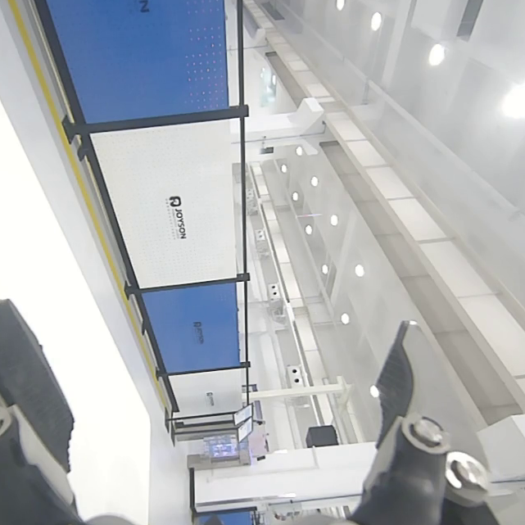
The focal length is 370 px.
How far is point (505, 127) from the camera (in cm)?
362.7
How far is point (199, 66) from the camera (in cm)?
194.3
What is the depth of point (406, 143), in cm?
494.0
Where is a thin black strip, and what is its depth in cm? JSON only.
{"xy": [230, 112], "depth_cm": 206.1}
